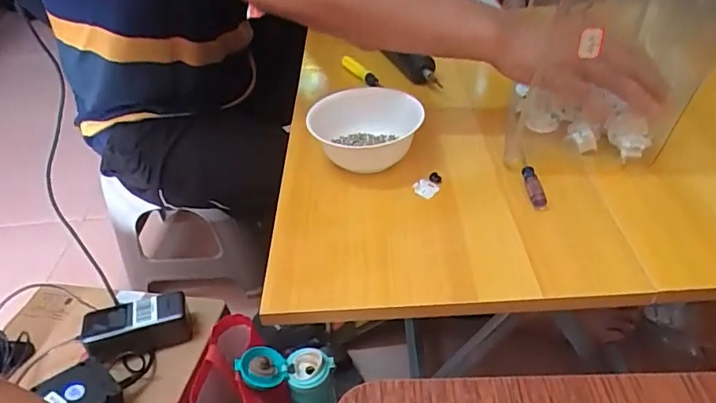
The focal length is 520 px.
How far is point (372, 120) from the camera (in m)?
0.516
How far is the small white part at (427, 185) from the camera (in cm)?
50.0
